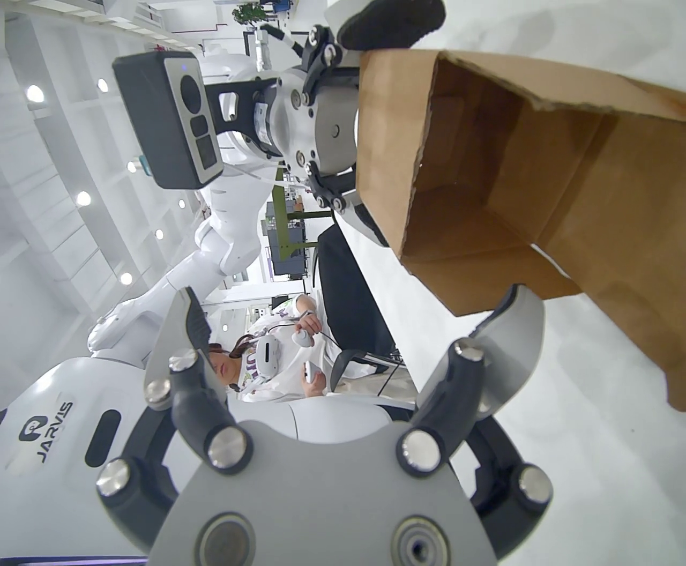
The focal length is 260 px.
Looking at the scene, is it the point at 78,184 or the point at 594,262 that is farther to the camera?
the point at 78,184

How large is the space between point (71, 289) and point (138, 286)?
111.4cm

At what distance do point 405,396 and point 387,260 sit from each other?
2.234 feet

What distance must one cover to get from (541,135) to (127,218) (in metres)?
6.206

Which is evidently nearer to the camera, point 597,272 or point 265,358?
point 597,272

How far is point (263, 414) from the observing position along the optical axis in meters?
0.422

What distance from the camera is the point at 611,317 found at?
3.95 inches

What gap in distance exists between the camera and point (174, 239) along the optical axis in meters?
5.911

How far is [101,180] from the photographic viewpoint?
419.0cm

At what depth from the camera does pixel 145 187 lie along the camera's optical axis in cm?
511.9

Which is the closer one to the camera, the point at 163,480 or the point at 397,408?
the point at 163,480

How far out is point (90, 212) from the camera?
4.214 metres

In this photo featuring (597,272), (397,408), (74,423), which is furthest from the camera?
(397,408)

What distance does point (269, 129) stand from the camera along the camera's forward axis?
196mm

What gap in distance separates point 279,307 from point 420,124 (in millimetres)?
1082

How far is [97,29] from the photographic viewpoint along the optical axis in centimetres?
398.2

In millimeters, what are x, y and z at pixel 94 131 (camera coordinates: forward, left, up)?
(4099, 4220, 2353)

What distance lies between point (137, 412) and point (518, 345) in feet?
1.495

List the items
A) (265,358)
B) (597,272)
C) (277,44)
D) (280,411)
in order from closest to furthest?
(597,272)
(277,44)
(280,411)
(265,358)

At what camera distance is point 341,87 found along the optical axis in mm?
155

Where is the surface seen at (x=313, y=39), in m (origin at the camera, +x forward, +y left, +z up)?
(0.147, 0.014, 0.137)

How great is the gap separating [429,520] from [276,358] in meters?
0.980

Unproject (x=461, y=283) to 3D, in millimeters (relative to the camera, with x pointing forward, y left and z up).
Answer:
(119, -59, -8)
